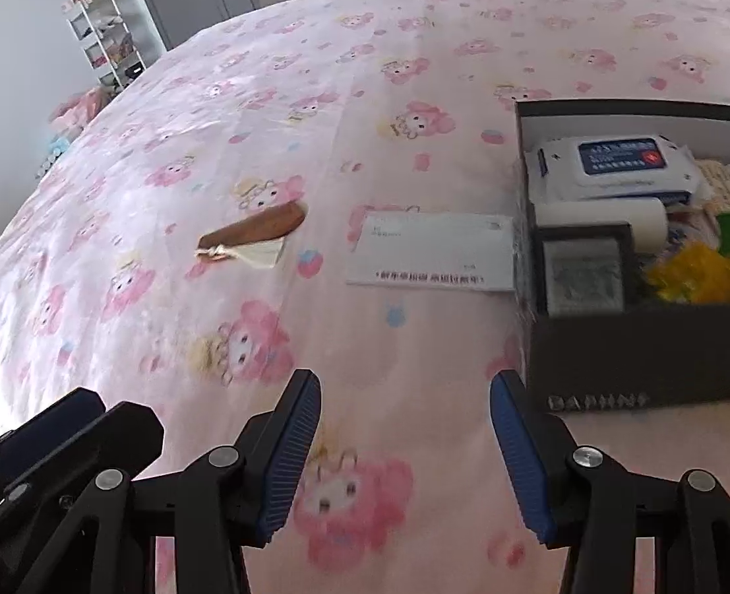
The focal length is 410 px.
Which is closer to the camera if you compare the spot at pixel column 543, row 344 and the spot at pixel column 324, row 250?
The spot at pixel column 543, row 344

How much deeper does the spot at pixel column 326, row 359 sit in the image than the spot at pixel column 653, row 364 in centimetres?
Approx. 12.3 centimetres

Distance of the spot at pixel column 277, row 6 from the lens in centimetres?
Approx. 101.3 centimetres

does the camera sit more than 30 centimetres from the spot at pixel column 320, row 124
Yes

